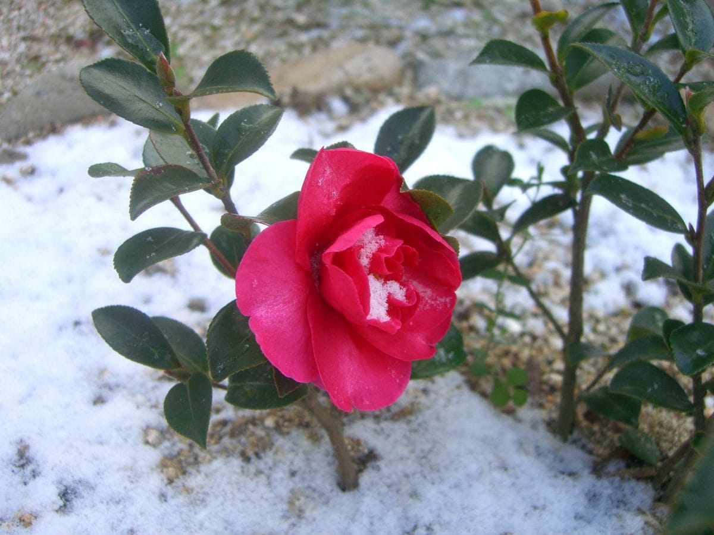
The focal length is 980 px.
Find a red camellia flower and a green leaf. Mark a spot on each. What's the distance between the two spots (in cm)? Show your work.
Red camellia flower: at (349, 283), depth ≈ 29.2 cm
Green leaf: at (642, 81), depth ≈ 33.0 cm
Difference in the image plane ≈ 11.9 cm
Depth difference = 33.0 - 29.2 = 3.8 cm
Total distance = sqrt(difference in the image plane^2 + depth difference^2) = sqrt(11.9^2 + 3.8^2) = 12.5 cm
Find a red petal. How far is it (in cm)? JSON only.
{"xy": [278, 301], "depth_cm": 30.4}
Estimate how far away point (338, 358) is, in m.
0.32
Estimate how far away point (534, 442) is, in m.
0.45
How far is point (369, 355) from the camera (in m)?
0.32
